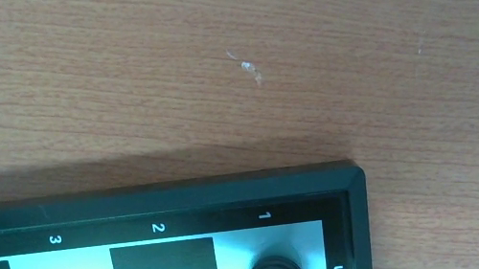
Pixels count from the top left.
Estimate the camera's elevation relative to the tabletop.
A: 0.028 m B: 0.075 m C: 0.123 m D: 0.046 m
C
